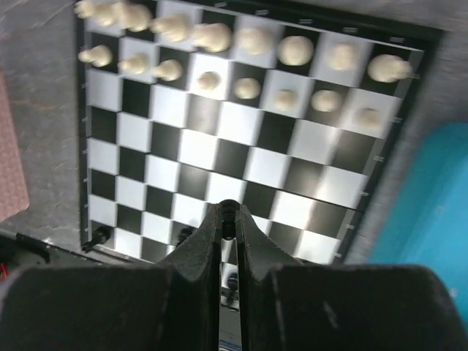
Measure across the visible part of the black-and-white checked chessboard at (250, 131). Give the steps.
True size: about 27.6 cm
Edges: (82, 129), (396, 133)
Size in pixels = sqrt((396 - 82)^2 + (133 - 129)^2) = 314 px
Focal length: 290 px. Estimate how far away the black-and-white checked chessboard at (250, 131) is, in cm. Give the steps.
Depth = focal length * true size / size in pixels = 290 * 27.6 / 314 = 25.5 cm
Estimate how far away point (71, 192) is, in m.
0.33
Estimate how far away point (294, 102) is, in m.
0.22
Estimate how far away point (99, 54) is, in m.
0.23
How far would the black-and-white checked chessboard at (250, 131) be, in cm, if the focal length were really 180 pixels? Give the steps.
Depth = focal length * true size / size in pixels = 180 * 27.6 / 314 = 15.8 cm
